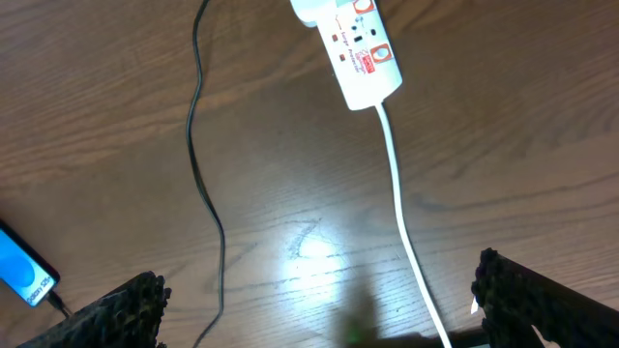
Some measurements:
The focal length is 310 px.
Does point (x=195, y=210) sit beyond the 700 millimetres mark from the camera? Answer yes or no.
No.

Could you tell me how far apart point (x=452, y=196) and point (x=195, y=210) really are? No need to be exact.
329 millimetres.

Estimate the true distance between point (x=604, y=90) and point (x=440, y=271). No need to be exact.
266 millimetres.

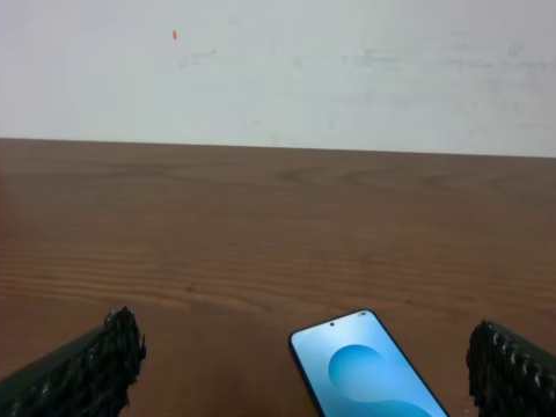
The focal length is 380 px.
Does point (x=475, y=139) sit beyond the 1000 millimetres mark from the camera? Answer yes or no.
No.

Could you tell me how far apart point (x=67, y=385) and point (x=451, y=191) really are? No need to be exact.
500 millimetres.

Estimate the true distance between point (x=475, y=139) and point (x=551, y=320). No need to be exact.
357 millimetres.

